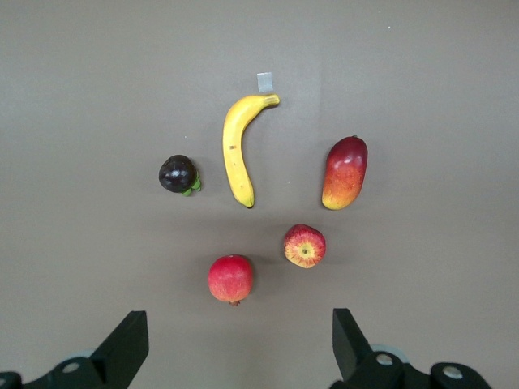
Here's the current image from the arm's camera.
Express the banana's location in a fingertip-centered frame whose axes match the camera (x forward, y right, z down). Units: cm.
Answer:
[33.1, -1.2, -20.5]
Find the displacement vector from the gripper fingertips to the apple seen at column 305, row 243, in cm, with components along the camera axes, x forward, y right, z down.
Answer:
[34.4, 8.0, 1.1]
